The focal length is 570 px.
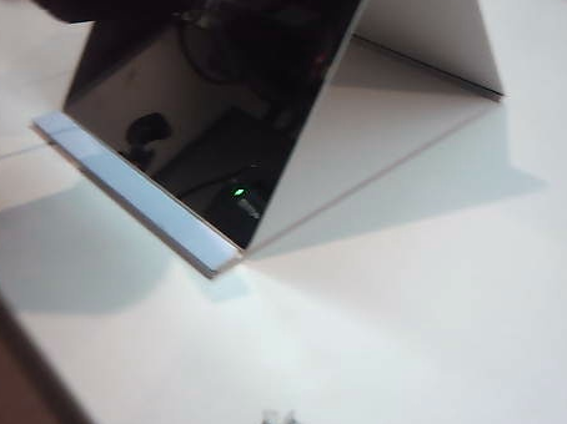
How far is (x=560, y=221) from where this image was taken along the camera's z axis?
12.05 inches

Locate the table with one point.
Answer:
[483,332]

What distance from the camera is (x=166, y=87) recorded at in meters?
0.336

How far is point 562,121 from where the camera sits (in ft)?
1.267

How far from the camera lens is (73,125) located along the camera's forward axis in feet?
1.163

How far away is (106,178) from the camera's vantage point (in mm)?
337

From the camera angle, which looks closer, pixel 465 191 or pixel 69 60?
pixel 465 191

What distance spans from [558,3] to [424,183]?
1.119ft

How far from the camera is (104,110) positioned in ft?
1.145

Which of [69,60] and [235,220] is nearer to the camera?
[235,220]

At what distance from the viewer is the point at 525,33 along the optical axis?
1.638ft

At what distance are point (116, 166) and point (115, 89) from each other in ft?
0.149

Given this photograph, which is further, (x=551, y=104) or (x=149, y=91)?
(x=551, y=104)

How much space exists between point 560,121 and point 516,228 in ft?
0.423

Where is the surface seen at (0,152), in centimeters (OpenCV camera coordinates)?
(-18.7, -3.9, 39.7)

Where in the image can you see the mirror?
(220, 109)

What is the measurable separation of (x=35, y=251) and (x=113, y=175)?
0.192 feet

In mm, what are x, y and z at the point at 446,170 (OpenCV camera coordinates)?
(102, -26, 348)

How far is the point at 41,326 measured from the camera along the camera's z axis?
0.857 ft
